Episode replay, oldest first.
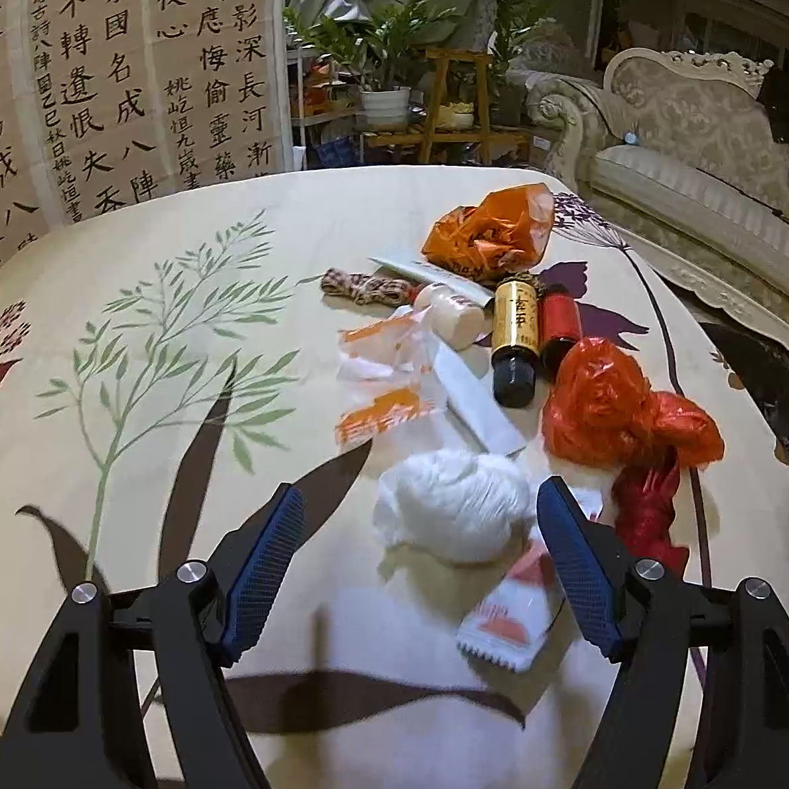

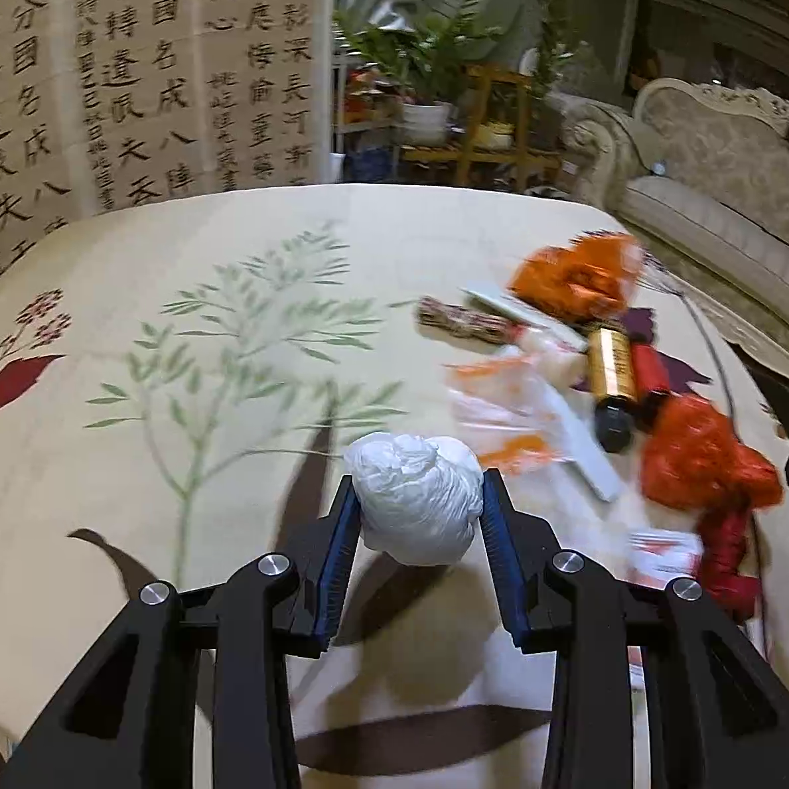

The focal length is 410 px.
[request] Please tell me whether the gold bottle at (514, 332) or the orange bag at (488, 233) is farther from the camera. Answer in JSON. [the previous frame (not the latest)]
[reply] {"estimate": "orange bag"}
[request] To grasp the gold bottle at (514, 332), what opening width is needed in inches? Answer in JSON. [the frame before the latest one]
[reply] {"estimate_in": 0.9}
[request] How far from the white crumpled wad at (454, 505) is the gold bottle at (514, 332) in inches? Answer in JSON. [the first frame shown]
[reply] {"estimate_in": 3.8}
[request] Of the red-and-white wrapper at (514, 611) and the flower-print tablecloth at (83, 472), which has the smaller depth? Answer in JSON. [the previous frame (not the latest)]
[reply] {"estimate": "red-and-white wrapper"}
